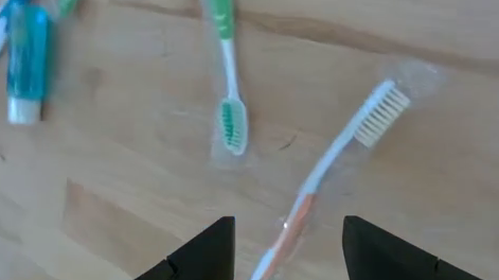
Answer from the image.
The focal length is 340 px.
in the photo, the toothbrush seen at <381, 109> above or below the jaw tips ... Above
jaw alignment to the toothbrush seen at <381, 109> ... Right: 0.050 m, then up: 0.026 m
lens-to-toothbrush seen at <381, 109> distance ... 0.163 m
